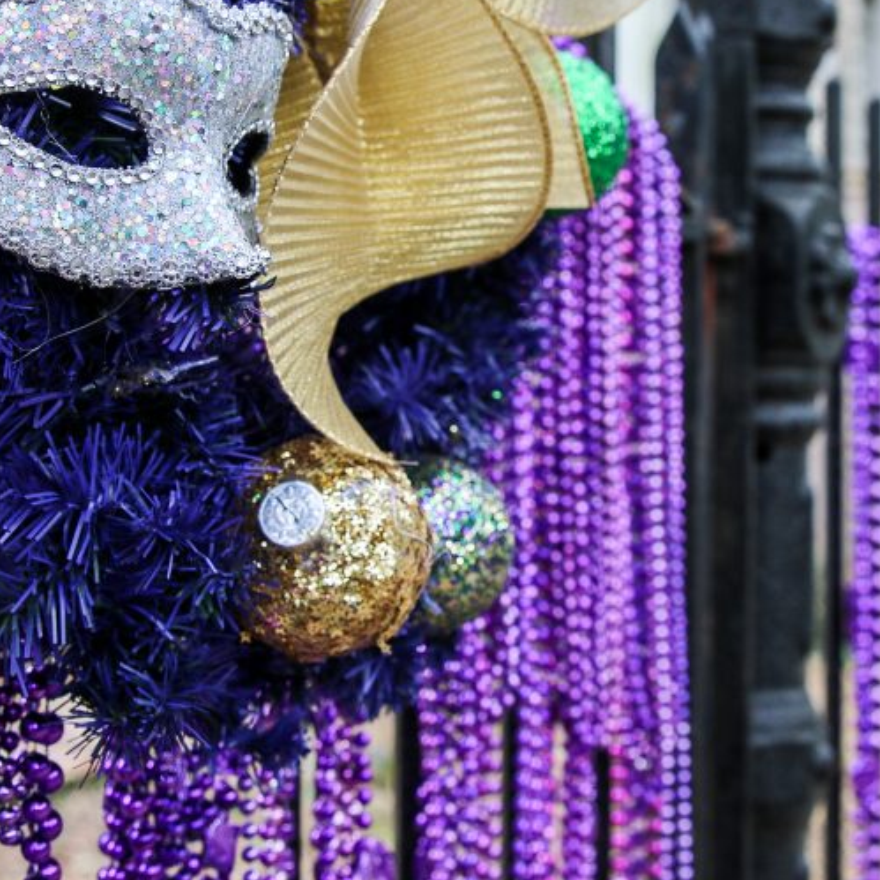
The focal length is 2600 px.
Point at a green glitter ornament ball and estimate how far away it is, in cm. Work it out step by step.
Pixel: (462, 545)
Edge pixels: (461, 462), (464, 625)
Span in pixels = √((464 - 461)² + (625 - 462)²) = 163 px
True span ≈ 6.1 cm
Distance = focal length × true span / span in pixels = 2600 × 6.1 / 163 = 97.3 cm
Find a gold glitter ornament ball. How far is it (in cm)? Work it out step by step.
Pixel: (332, 552)
Edge pixels: (323, 660), (337, 445)
Span in pixels = √((337 - 323)² + (660 - 445)²) = 215 px
True span ≈ 7.6 cm
Distance = focal length × true span / span in pixels = 2600 × 7.6 / 215 = 91.9 cm
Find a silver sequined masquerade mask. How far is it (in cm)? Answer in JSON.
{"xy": [97, 53], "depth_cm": 86.2}
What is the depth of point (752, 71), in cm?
131.4
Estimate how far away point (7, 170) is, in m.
0.86
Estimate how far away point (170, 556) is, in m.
0.89
